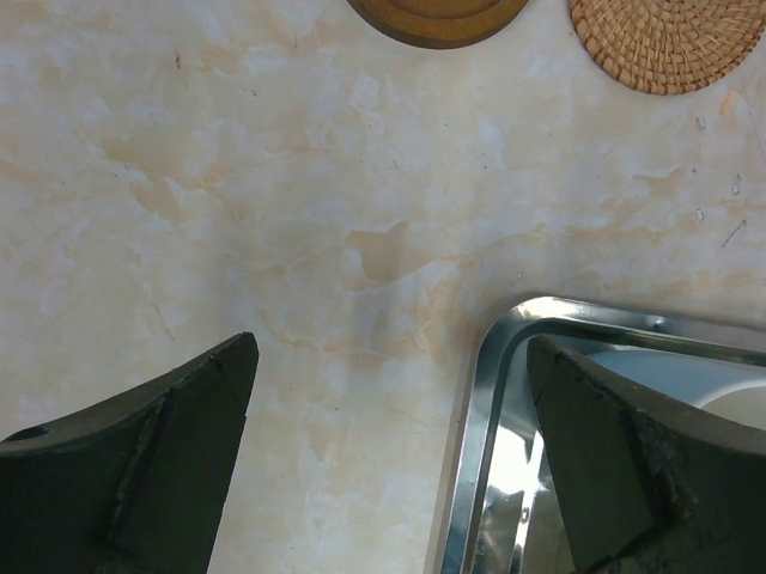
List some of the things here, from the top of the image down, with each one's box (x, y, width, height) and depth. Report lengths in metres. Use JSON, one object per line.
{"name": "woven wicker coaster", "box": [570, 0, 196, 94], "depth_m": 0.232}
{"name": "metal tray", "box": [440, 297, 326, 277], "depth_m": 0.242}
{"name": "white bowl", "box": [589, 350, 177, 80], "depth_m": 0.139}

